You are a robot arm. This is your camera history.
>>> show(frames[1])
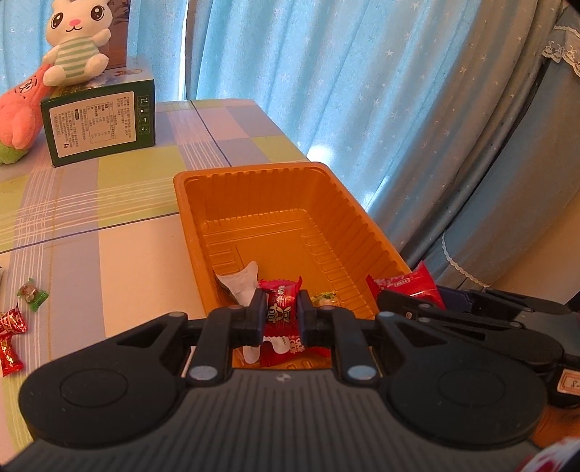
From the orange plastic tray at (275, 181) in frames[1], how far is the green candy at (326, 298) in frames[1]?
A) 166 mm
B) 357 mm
A
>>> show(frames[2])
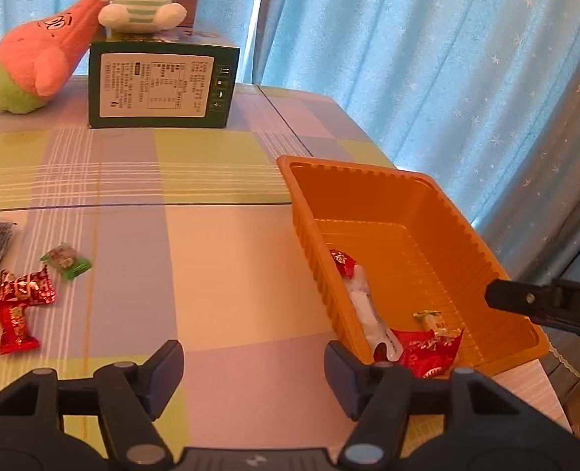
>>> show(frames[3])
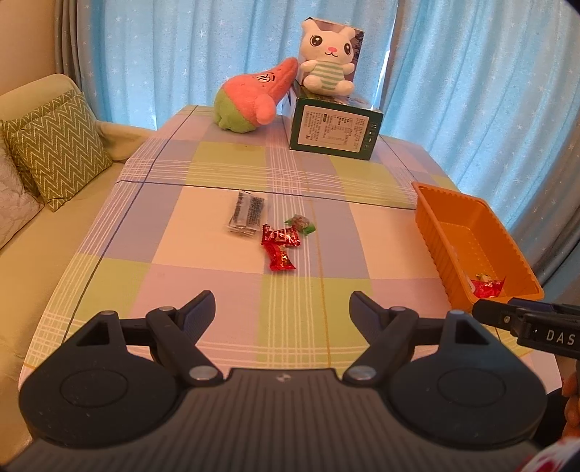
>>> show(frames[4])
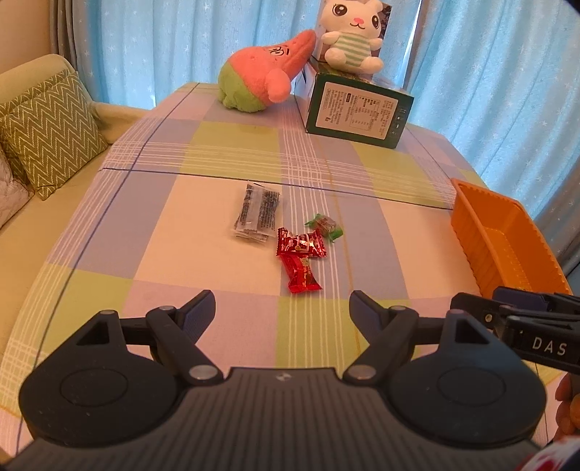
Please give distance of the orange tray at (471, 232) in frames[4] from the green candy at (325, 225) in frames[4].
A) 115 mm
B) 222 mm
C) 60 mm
B
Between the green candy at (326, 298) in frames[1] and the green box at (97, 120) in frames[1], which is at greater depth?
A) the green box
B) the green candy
A
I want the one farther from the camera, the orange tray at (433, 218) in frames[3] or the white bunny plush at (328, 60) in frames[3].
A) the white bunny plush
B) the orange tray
A
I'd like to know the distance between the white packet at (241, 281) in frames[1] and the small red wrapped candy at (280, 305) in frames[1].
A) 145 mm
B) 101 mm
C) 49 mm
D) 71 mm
A
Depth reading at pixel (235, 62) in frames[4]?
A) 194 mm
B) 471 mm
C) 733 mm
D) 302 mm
B
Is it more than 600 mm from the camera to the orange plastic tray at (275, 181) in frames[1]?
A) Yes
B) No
B
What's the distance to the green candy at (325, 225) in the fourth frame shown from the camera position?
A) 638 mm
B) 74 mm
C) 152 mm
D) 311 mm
D
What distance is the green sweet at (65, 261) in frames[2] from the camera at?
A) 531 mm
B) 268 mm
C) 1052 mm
B
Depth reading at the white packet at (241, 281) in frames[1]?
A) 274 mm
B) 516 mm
A
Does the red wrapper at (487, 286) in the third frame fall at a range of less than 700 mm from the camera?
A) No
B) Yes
B
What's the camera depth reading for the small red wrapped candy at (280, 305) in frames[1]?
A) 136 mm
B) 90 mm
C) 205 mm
A
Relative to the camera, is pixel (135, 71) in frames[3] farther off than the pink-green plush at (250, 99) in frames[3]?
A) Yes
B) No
A
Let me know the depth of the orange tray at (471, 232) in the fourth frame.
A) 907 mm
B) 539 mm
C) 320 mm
C
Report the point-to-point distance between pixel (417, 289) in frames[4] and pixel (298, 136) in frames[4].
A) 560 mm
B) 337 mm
B
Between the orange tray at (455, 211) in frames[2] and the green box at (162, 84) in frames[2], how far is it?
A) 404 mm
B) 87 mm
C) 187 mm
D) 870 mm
A
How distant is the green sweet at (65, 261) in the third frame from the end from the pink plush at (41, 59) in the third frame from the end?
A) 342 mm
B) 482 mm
A
